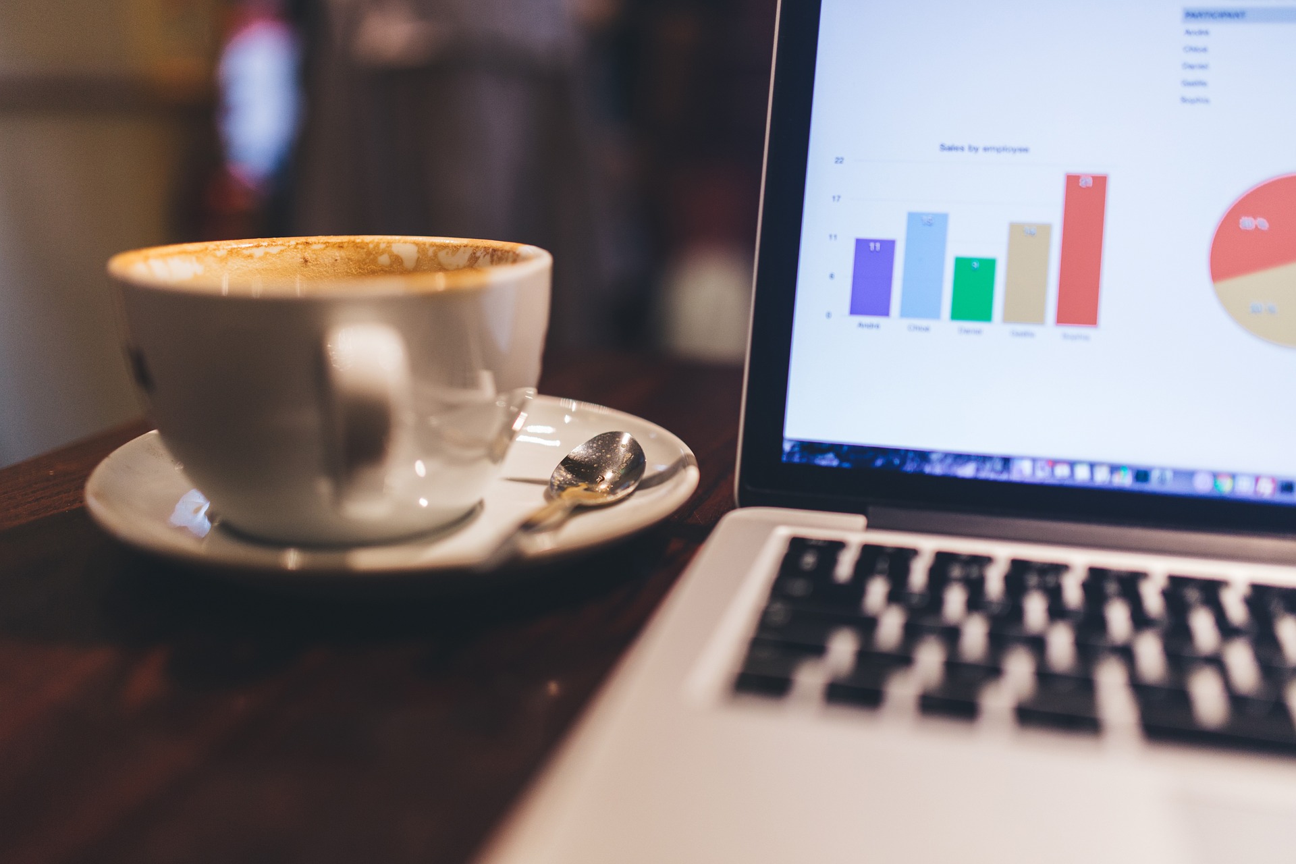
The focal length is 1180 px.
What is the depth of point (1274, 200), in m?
0.300
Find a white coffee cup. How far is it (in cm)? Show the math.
Location: (337, 373)
Edges: (135, 369), (535, 377)
Size in the image = sqrt((535 - 135)^2 + (377 - 369)^2) = 400 px
Physical size ≈ 9.1 cm
Depth = focal length * physical size / size in the image = 1180 * 9.1 / 400 = 26.8 cm
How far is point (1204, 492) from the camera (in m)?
0.300
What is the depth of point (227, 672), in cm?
25.4
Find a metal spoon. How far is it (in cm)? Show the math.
Location: (581, 486)
Edges: (477, 568), (638, 442)
Size in the image = sqrt((638 - 477)^2 + (568 - 442)^2) = 204 px
Physical size ≈ 5.7 cm
Depth = focal length * physical size / size in the image = 1180 * 5.7 / 204 = 33.0 cm
